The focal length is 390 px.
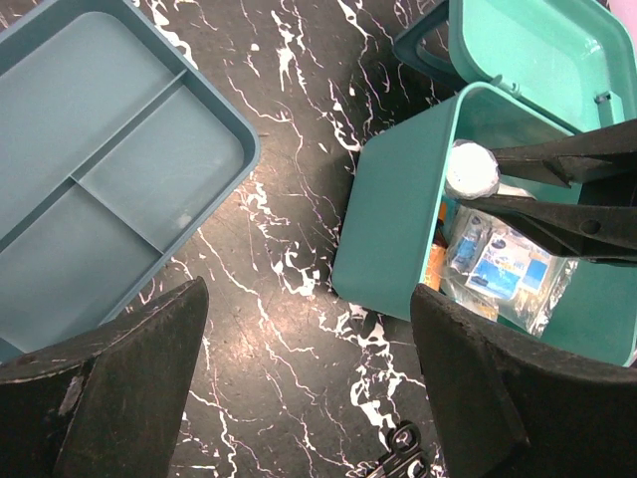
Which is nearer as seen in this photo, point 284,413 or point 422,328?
point 422,328

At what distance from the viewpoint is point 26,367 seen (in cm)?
6.9

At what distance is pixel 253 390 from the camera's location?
0.31 meters

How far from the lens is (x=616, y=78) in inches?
14.02

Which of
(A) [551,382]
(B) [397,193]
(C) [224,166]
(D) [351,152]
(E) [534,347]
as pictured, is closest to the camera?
(A) [551,382]

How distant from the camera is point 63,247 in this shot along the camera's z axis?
254 millimetres

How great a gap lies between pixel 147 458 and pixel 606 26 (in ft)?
1.60

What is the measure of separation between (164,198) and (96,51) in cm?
10.8

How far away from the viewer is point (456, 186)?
23.7 cm

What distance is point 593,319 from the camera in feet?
1.06

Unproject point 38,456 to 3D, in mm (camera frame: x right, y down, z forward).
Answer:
(-45, 35, 63)

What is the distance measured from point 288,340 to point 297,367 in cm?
2.5

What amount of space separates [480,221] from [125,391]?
300 mm

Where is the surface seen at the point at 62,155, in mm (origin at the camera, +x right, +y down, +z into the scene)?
(-163, -56, 253)

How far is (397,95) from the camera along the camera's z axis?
36.2 centimetres

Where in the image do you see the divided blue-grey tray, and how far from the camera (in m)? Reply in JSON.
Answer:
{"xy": [110, 169], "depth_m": 0.265}

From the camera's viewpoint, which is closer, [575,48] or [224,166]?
[224,166]

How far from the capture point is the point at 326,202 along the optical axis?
33.3 cm
